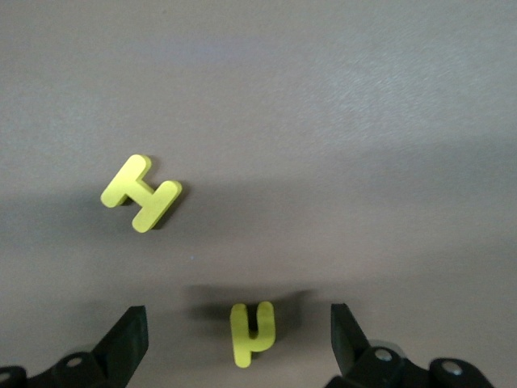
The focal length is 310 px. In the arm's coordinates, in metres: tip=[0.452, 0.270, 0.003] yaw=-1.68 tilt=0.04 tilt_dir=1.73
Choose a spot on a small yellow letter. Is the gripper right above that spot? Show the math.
Small yellow letter: at (242, 343)
Going straight down, the gripper lands at: (239, 306)
Error right in the picture ≈ 0.001 m
Error up in the picture ≈ -0.020 m
Picture right, in the arm's axes = (cos(yaw), sin(yaw)) = (cos(-1.68), sin(-1.68)) = (-0.109, -0.994)
Picture up, in the arm's axes = (-sin(yaw), cos(yaw)) = (0.994, -0.109)
Move = error right · picture right + error up · picture up = 0.001 · (-0.109, -0.994) + (-0.020) · (0.994, -0.109) = (-0.020, 0.001) m
Goal = tip + move = (0.452, 0.270) + (-0.020, 0.001) = (0.432, 0.271) m
Length of the move = √((-0.020)² + 0.001²) = 0.02002 m
Lined up (within 0.02 m)? 0.02002 ≥ 0.02, so no
